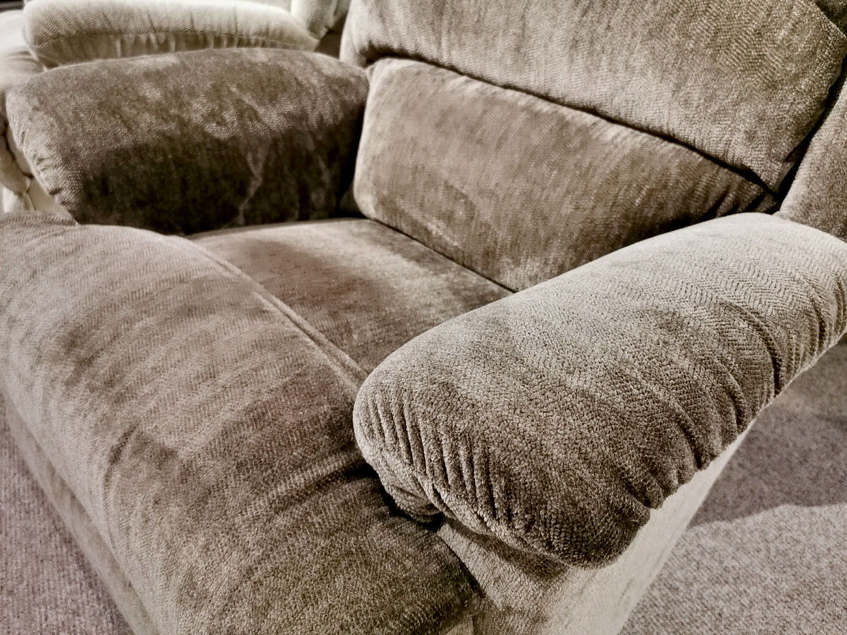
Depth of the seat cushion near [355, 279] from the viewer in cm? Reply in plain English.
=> 92.8 centimeters, roughly.
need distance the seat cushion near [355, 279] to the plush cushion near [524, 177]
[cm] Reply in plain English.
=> The distance is about 22.8 centimeters.
